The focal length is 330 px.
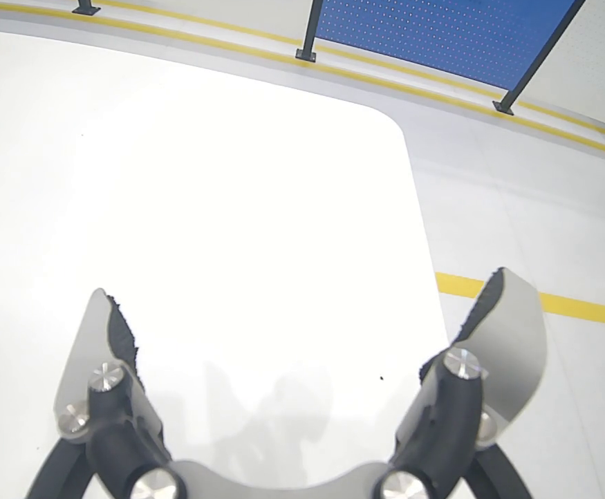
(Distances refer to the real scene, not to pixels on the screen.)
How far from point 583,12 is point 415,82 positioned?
952mm

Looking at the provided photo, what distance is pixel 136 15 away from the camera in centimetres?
218.7

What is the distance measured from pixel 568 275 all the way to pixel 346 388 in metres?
1.68

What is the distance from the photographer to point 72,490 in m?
0.07

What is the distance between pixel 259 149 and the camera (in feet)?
1.12

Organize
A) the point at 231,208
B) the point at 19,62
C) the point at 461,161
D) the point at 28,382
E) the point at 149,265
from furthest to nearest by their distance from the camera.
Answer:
the point at 461,161, the point at 19,62, the point at 231,208, the point at 149,265, the point at 28,382

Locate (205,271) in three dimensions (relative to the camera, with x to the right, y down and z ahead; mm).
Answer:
(-73, 17, 247)

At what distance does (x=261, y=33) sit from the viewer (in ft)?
7.52

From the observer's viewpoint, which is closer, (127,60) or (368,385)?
(368,385)

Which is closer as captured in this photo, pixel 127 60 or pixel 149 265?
pixel 149 265

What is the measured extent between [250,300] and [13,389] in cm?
15.5

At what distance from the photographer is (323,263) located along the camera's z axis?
27.5cm

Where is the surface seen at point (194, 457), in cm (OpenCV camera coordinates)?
(-6.1, 11.8, 17.5)

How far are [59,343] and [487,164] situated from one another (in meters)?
2.08

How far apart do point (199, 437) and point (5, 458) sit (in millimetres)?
104

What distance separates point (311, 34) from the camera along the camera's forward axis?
2.19 m

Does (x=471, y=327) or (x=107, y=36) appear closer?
(x=471, y=327)

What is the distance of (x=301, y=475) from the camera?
0.594ft

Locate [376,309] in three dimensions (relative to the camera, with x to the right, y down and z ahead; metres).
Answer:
(0.058, 0.047, 0.260)

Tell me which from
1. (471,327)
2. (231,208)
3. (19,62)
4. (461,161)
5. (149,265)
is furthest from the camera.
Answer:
(461,161)

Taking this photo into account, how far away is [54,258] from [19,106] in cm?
19.5

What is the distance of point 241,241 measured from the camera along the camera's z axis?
271 mm

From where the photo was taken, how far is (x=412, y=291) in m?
0.28
